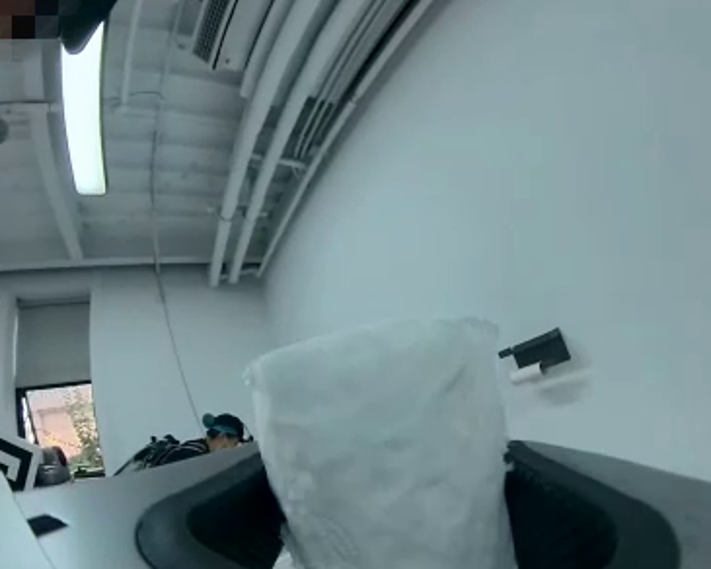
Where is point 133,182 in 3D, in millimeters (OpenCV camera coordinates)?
(-1699, -776, 1944)

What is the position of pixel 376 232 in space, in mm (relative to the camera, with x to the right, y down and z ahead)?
(105, -259, 1454)

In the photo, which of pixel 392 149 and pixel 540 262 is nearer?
pixel 540 262

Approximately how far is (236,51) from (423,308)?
1563 mm

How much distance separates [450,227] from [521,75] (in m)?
0.604

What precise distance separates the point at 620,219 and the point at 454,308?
63.7cm

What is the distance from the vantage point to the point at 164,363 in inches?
91.21

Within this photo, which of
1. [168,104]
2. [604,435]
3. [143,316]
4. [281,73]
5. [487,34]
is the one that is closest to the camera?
[604,435]

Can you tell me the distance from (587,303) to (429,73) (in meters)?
1.146

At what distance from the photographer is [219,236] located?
88.44 inches

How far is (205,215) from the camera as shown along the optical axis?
8.193 ft

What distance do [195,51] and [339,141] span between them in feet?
3.091

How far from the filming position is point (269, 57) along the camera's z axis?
119.6 cm

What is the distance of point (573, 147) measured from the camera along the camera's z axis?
671 mm

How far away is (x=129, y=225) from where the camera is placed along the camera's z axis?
226.7cm

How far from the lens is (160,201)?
220.1 cm

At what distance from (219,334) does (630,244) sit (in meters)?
2.927

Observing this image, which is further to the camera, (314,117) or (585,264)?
(314,117)

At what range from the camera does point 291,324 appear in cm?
242.7

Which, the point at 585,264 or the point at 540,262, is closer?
the point at 585,264

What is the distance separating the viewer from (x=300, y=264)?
2.222 meters

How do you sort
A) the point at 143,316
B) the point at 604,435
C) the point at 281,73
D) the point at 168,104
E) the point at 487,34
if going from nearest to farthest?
the point at 604,435 < the point at 487,34 < the point at 281,73 < the point at 168,104 < the point at 143,316

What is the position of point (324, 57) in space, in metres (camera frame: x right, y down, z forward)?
(-0.177, -1.105, 1.246)
